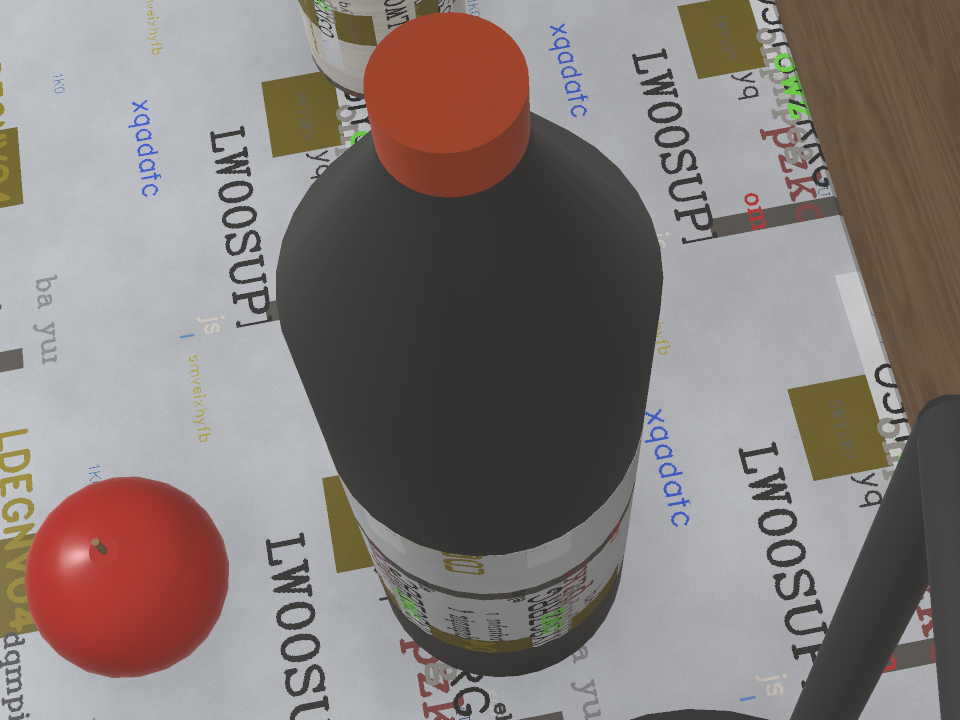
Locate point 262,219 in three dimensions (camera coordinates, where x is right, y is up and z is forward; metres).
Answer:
(-0.088, 0.057, 0.625)

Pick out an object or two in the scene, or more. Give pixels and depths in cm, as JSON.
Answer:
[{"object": "bottle", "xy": [477, 348], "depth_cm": 31.6}]

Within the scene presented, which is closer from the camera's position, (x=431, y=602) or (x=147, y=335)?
(x=431, y=602)

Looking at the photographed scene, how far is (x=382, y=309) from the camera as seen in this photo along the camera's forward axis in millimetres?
315

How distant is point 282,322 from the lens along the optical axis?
0.348m

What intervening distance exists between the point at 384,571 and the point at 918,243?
3.053ft

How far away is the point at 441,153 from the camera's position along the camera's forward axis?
10.78 inches

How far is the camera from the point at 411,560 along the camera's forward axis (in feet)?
1.406

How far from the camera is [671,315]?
60.0 cm

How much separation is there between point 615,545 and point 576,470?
111 millimetres

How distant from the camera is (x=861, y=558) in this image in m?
0.252

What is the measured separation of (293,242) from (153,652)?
0.714 feet

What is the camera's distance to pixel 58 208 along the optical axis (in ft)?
2.070

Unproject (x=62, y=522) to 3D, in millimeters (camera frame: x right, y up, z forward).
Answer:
(-139, -54, 516)

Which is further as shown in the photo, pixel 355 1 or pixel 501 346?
pixel 355 1

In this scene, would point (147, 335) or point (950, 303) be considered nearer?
point (147, 335)

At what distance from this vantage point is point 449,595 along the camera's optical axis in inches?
17.69

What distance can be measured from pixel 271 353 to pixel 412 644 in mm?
128
